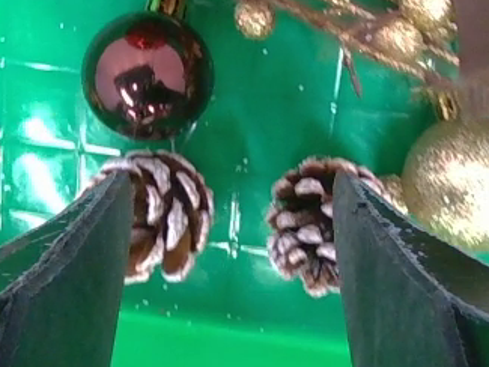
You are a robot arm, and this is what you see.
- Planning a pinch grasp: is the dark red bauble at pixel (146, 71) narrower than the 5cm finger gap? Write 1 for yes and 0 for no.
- 1
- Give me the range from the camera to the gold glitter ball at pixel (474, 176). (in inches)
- Estimated at 5.9in.
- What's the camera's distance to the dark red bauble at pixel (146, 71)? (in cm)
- Estimated at 15.7cm.
